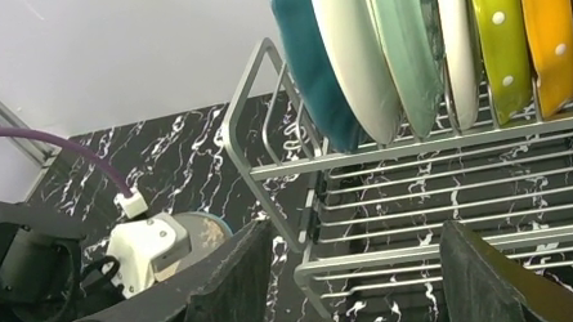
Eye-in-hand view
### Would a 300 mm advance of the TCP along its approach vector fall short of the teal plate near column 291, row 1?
no

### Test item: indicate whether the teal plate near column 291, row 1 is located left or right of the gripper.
left

